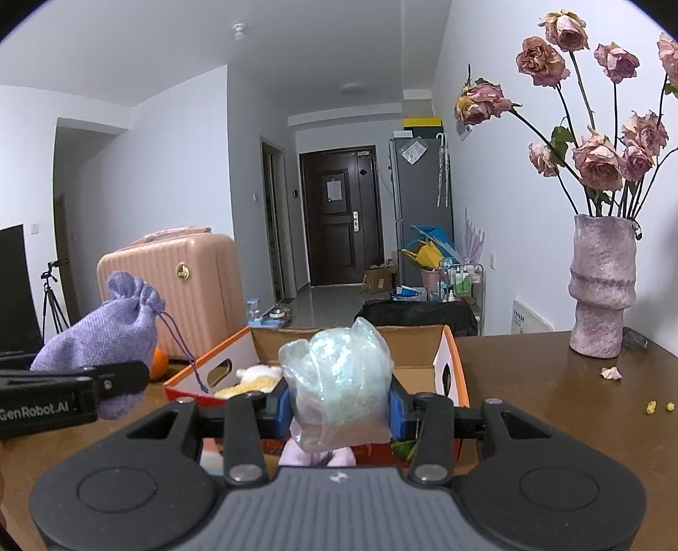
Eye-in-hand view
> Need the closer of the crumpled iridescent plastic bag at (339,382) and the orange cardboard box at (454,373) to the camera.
The crumpled iridescent plastic bag.
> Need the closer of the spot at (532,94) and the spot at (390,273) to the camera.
The spot at (532,94).
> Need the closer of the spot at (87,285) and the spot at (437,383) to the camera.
The spot at (437,383).
